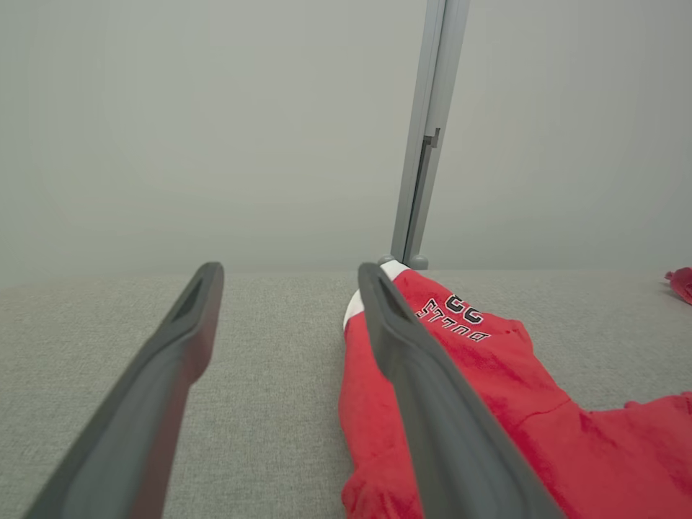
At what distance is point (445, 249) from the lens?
31.54 inches

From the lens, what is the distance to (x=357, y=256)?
0.768 m

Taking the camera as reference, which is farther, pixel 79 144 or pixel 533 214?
pixel 533 214

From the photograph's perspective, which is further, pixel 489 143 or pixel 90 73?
pixel 489 143

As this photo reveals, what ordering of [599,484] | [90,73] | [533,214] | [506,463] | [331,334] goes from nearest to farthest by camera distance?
[506,463]
[599,484]
[331,334]
[90,73]
[533,214]

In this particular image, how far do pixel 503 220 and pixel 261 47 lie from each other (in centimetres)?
58.4

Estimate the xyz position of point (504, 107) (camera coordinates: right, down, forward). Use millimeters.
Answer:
(285, -277, 671)

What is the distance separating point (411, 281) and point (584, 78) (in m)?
0.585

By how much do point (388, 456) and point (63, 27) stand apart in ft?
2.409

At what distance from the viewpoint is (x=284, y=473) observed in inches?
8.31

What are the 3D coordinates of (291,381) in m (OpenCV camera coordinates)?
(-0.042, 0.095, 0.274)

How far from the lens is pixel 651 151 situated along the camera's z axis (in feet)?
2.480

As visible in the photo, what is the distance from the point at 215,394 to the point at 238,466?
0.060 meters

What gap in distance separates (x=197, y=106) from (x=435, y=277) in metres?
0.483

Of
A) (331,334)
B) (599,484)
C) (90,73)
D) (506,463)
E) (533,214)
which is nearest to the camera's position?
(506,463)

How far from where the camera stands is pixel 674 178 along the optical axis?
2.600 ft

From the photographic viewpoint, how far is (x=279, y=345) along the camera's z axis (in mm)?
310

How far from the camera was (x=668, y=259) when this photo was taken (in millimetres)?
894

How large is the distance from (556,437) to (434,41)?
603 millimetres

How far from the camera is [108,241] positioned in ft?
2.193

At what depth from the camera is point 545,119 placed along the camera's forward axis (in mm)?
693

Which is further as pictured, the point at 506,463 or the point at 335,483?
the point at 335,483

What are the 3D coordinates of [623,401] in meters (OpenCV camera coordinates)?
(0.205, 0.106, 0.286)
